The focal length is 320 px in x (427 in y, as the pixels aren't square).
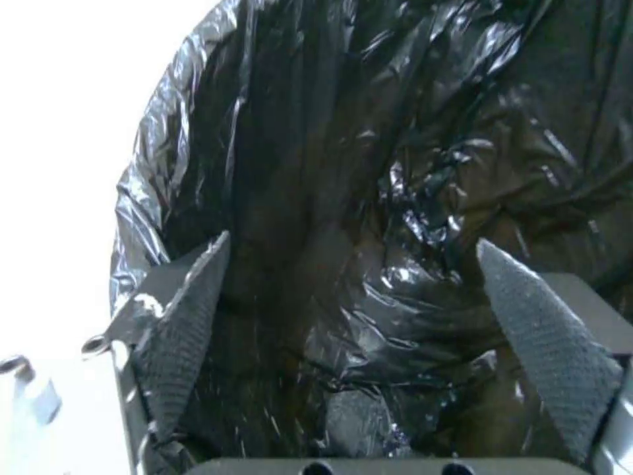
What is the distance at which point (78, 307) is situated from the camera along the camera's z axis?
33.4 centimetres

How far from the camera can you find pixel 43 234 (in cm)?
36.5

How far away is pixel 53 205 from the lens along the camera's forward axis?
1.241ft

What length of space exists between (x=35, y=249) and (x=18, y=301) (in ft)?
0.151

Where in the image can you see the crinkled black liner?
[369,164]

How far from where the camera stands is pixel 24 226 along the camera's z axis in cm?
36.7

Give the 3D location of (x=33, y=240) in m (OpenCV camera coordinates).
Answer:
(-0.317, -0.001, 0.362)

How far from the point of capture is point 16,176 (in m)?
0.390

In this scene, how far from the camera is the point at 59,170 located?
1.281ft

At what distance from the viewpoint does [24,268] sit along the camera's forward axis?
34.9 centimetres

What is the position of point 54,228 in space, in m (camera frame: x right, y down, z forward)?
(-0.299, -0.011, 0.368)

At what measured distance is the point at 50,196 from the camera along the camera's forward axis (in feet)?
1.252
